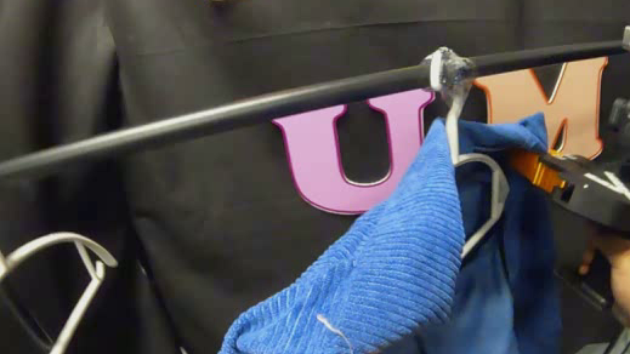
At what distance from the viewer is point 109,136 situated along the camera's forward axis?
212mm

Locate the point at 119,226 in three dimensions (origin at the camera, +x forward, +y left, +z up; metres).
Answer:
(0.690, 0.383, -0.114)

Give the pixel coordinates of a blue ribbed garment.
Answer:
(382, 268)

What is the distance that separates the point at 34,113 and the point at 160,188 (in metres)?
0.304

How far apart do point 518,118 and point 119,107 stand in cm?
74.8

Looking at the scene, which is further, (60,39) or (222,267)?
(222,267)

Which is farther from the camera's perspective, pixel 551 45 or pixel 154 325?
pixel 154 325

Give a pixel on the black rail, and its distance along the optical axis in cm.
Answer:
(214,116), 22.4 cm

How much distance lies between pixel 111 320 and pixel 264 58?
0.648 metres

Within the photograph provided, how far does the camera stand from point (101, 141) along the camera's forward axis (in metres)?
0.210

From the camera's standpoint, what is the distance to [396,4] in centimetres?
59.9

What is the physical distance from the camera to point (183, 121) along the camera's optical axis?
219mm

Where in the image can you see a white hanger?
(488, 182)

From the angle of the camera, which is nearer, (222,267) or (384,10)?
(384,10)

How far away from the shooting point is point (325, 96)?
0.244m

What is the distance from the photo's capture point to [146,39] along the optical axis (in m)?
0.627

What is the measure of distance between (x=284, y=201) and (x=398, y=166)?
0.233m

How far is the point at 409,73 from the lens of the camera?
0.253 m

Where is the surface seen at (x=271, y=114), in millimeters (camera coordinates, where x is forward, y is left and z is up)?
(233, 27, 43)

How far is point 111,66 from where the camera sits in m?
0.609
